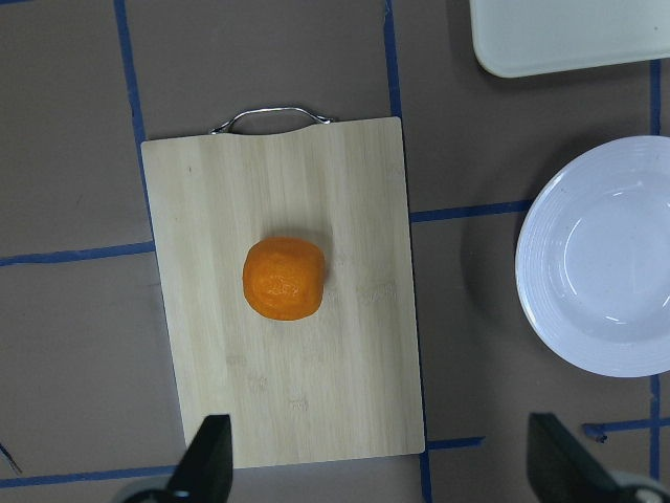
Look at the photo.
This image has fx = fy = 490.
The distance between the camera and pixel [160, 34] comes out to 44.4 cm.
The distance between the camera and pixel [125, 348] comes out to 49.0 cm.
The distance between the camera and pixel [540, 286] comes out to 45.0 cm.
The distance between the camera and pixel [518, 458] comes out to 50.3 cm.
The distance between the camera and pixel [551, 397] comes out to 49.1 cm.
The distance between the camera and pixel [72, 66] comes out to 44.9 cm.
Looking through the camera, pixel [62, 179] is about 46.5 cm away.
